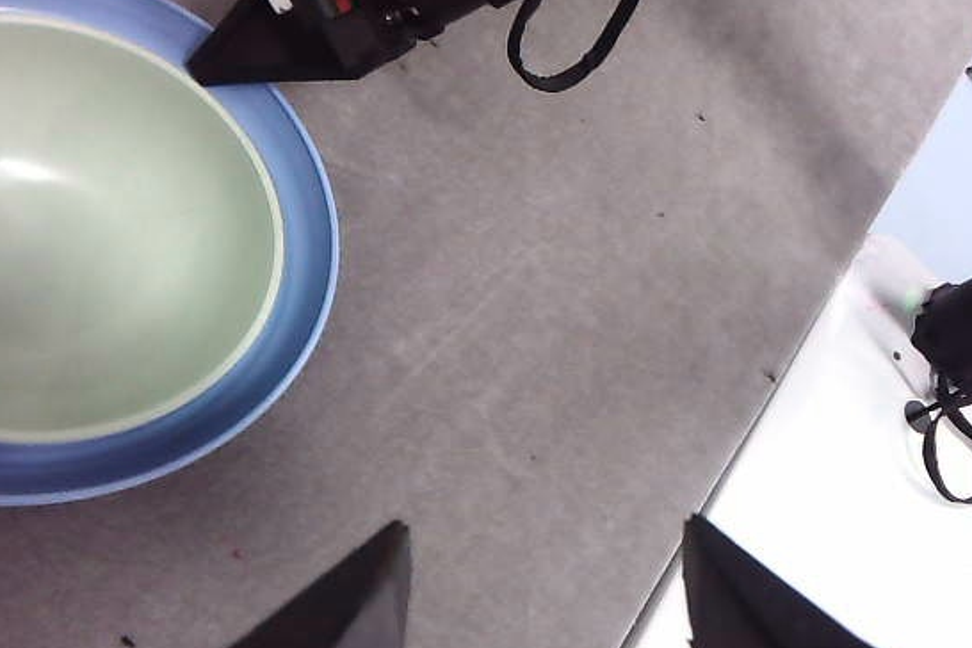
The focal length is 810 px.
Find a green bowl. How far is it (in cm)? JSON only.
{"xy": [109, 223], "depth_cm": 30.4}
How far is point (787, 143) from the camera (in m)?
0.512
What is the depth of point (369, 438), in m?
0.333
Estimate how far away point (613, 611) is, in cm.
35.5
